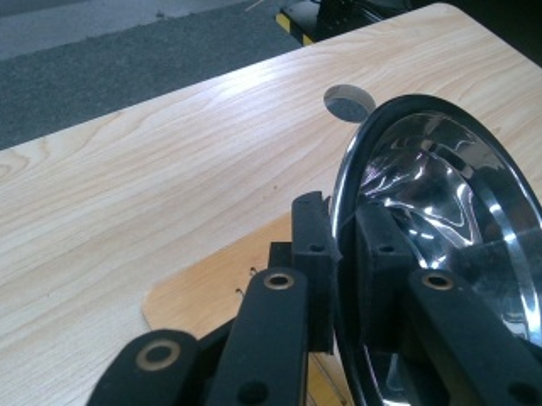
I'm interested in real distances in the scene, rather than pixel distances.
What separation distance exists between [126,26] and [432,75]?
3.940ft

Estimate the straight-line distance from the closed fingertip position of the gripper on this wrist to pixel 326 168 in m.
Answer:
0.184

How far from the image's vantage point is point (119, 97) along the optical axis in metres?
1.089

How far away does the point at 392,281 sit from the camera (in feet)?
0.250

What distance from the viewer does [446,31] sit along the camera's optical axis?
41.6 centimetres

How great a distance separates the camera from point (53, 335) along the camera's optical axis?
210 mm

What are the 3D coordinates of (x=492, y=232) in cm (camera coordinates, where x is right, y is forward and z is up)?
(11.1, 17.5, -1.5)

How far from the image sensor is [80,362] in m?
0.204

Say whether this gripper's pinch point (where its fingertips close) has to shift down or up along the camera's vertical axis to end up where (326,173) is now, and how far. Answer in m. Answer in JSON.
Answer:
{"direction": "up", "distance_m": 0.030}

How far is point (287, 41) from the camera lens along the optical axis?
4.322 feet

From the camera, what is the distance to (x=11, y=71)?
110.2 cm

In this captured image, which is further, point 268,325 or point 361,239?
point 361,239

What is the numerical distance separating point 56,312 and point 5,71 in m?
1.174

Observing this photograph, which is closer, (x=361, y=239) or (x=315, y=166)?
(x=361, y=239)

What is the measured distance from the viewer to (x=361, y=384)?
3.14 inches

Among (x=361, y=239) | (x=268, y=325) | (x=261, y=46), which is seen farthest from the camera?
(x=261, y=46)

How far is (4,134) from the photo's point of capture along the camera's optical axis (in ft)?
3.232

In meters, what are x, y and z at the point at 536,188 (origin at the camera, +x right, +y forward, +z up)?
(0.232, 0.303, 0.013)

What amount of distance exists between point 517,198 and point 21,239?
0.935ft

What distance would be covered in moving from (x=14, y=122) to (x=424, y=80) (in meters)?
1.054

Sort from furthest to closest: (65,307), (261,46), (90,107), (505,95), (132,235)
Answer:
(261,46), (90,107), (505,95), (132,235), (65,307)

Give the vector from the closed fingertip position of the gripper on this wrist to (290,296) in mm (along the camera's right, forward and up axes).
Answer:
(-15, -44, -11)

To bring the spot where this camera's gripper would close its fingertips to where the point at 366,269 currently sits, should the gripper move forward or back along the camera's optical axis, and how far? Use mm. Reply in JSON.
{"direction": "back", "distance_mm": 32}

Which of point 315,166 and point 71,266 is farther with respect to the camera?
point 315,166

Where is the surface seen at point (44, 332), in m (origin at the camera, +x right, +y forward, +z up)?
(-0.125, 0.211, -0.072)

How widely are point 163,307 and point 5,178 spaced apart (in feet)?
0.474

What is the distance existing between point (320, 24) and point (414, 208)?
135.7cm
